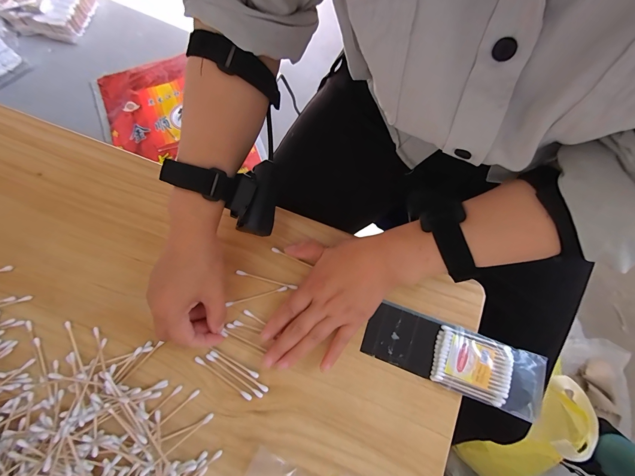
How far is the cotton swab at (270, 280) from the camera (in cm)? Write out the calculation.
Edges: (235, 271), (297, 288)
Real size ≈ 7.1 cm
Apparent size = √((297 - 235)² + (288 - 271)²) = 64 px
Focal length ≈ 300 px
Depth = focal length × real size / apparent size = 300 × 7.1 / 64 = 33.3 cm
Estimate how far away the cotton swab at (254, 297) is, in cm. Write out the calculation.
Edges: (226, 305), (287, 287)
Real size ≈ 7.1 cm
Apparent size = √((287 - 226)² + (305 - 287)²) = 64 px
Depth = focal length × real size / apparent size = 300 × 7.1 / 64 = 33.3 cm
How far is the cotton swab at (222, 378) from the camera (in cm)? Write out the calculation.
Edges: (195, 357), (251, 399)
Real size ≈ 7.3 cm
Apparent size = √((251 - 195)² + (399 - 357)²) = 70 px
Depth = focal length × real size / apparent size = 300 × 7.3 / 70 = 31.3 cm
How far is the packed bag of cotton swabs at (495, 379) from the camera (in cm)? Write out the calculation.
Edges: (434, 353), (544, 391)
Real size ≈ 11.9 cm
Apparent size = √((544 - 434)² + (391 - 353)²) = 116 px
Depth = focal length × real size / apparent size = 300 × 11.9 / 116 = 30.8 cm
